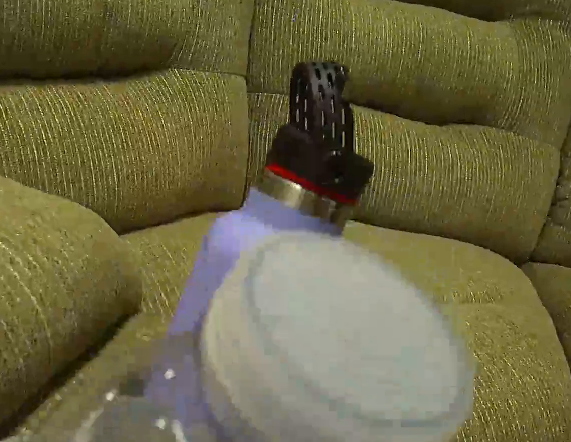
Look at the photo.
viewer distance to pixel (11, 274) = 9.0 inches
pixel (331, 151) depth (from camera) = 8.6 inches
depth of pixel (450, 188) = 35.8 inches
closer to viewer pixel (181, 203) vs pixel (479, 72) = pixel (181, 203)
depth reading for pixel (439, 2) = 37.5 inches
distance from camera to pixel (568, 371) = 22.9 inches
